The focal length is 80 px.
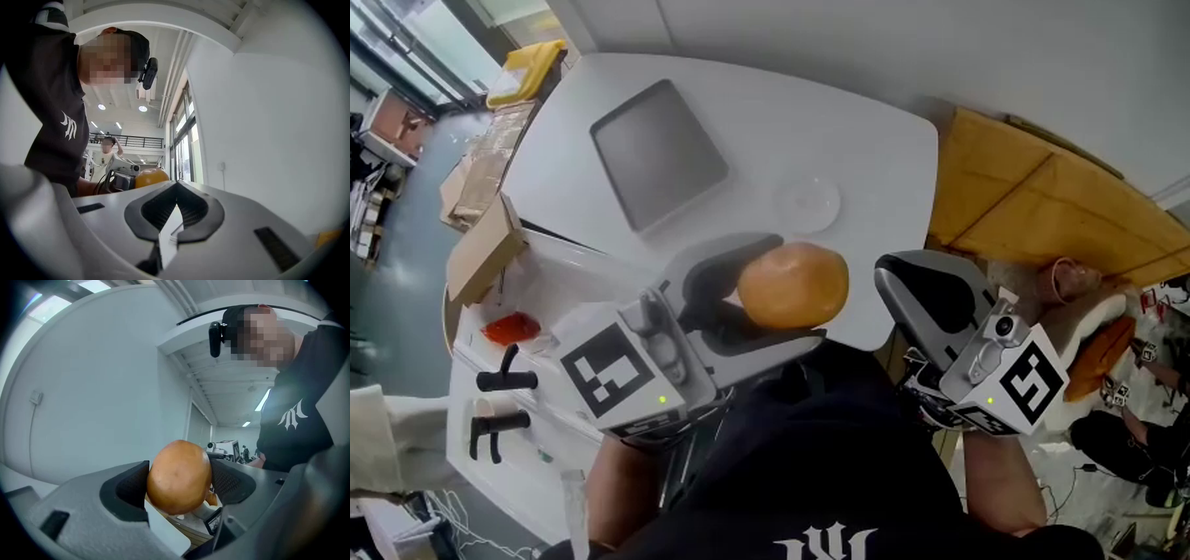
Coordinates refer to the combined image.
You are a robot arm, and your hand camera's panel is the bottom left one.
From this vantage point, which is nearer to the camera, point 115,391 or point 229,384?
point 115,391

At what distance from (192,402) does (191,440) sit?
1.156 meters

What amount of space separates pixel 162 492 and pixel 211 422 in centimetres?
483.3

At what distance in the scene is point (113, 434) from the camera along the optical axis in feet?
2.181

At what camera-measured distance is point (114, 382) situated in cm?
64.8

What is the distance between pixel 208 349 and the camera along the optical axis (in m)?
1.123

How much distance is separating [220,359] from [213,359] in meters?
0.147

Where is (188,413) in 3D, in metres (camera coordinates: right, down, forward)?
(0.283, -0.150, 1.871)

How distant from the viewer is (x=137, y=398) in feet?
2.866

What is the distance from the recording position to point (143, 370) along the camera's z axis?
2.983ft

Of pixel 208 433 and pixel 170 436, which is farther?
pixel 208 433

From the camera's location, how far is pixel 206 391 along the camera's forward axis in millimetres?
2368

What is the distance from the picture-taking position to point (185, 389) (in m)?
1.794

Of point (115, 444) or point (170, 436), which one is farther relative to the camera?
point (170, 436)

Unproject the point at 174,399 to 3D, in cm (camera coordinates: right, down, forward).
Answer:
(-3.3, -37.2, 144.8)

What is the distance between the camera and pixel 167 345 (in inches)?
39.21

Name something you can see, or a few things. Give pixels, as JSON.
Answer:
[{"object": "bun", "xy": [179, 476]}]

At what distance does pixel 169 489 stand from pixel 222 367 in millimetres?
2016
